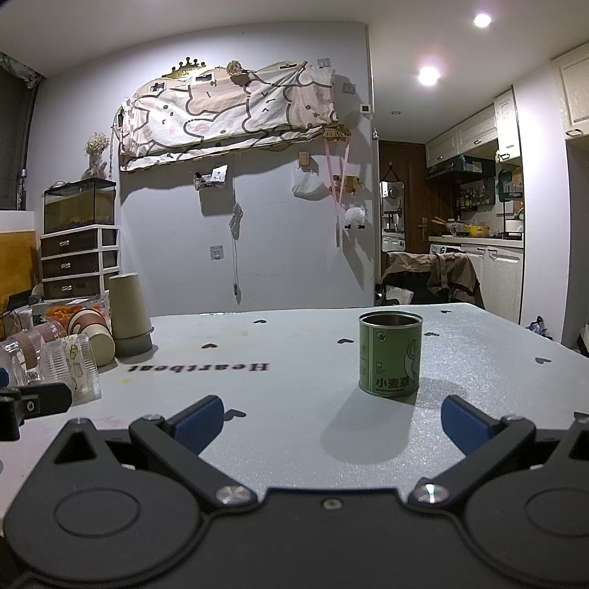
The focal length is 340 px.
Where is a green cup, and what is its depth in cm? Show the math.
Position in the image: (389, 338)
Edges: (360, 353), (420, 353)
Size in pixels = 420 - 360 = 60 px
True size ≈ 6.6 cm
Distance = focal length × true size / size in pixels = 340 × 6.6 / 60 = 37.4 cm
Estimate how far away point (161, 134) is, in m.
1.119
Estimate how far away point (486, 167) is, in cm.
268.0
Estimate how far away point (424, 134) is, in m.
2.952
